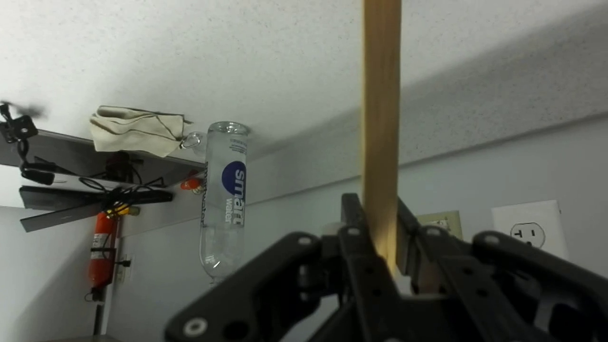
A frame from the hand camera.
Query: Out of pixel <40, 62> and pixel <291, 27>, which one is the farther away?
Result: Looks like pixel <40, 62>.
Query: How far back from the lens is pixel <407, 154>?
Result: Its depth is about 51.5 centimeters.
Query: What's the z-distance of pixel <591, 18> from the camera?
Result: The depth is 36.3 centimeters.
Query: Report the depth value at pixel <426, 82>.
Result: About 48.4 centimeters.
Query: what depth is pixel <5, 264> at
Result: It's roughly 130.1 centimeters from the lens.
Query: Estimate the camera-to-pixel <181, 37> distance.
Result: Roughly 40.4 centimeters from the viewpoint.
